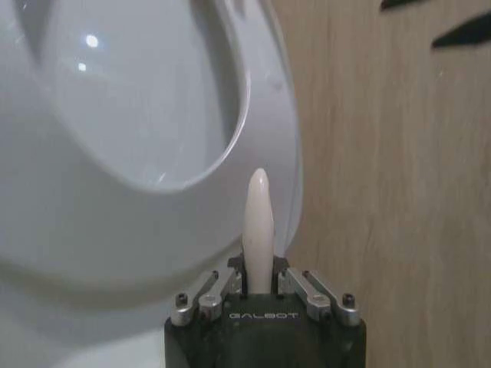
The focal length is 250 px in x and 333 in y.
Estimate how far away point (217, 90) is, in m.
0.335
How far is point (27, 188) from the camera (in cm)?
16.1
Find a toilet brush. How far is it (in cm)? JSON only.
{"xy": [258, 231], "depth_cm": 17.7}
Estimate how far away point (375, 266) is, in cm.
54.4
